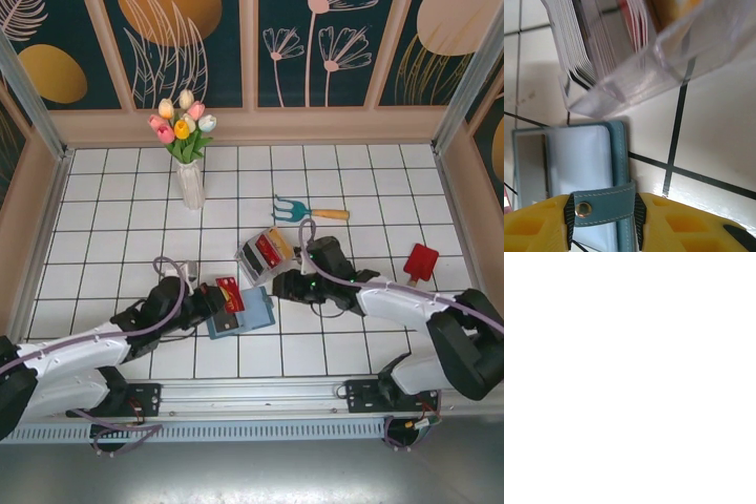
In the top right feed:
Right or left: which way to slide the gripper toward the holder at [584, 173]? Left.
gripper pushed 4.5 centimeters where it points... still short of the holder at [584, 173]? Yes.
